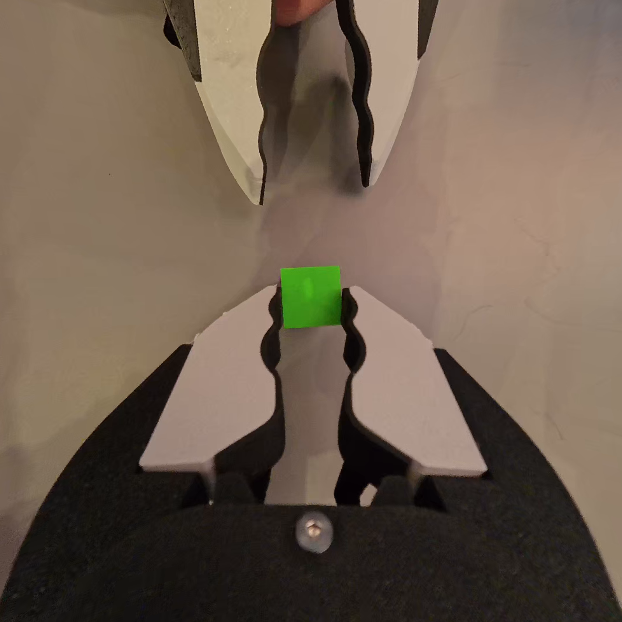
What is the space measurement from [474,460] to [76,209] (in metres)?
0.222

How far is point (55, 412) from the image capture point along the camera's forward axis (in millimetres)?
179

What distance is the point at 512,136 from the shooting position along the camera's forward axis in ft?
0.609

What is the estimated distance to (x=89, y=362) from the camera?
0.589ft

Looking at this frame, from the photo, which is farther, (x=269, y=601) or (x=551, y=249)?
(x=551, y=249)

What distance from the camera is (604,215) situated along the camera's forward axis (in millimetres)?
186

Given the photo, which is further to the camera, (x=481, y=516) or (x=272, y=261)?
(x=272, y=261)

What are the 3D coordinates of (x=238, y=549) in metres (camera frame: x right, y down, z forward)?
(-0.011, 0.036, 0.047)

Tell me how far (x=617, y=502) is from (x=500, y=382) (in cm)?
10.1

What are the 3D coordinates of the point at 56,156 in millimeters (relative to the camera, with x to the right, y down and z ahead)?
(-144, -87, 180)

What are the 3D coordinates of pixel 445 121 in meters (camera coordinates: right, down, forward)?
(0.079, -0.111, 0.185)

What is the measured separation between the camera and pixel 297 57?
18.4 centimetres

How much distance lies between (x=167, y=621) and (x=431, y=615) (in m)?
0.035

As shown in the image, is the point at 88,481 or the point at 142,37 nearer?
the point at 88,481

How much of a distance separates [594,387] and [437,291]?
4.34 inches

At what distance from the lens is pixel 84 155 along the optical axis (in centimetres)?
18.1

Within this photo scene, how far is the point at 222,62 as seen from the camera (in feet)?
0.388

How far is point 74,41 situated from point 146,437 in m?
0.234

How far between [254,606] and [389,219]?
7.03 inches

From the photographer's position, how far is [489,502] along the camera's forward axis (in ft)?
0.184

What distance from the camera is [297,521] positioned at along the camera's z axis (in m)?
0.050
